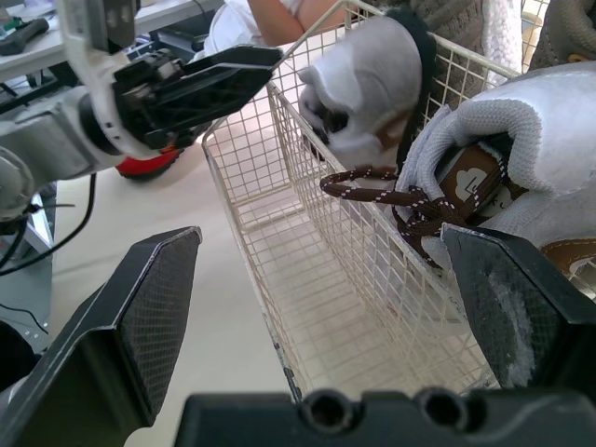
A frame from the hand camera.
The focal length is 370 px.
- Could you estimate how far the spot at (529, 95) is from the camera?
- The spot at (529, 95) sits about 3.8 in away.
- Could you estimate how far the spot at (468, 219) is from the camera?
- The spot at (468, 219) sits about 4.8 in away.
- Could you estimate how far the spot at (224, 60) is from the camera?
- The spot at (224, 60) sits about 9.2 in away.
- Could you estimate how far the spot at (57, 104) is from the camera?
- The spot at (57, 104) sits about 9.8 in away.
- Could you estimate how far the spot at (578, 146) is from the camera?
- The spot at (578, 146) sits about 3.5 in away.
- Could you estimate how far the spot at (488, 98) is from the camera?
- The spot at (488, 98) sits about 4.2 in away.
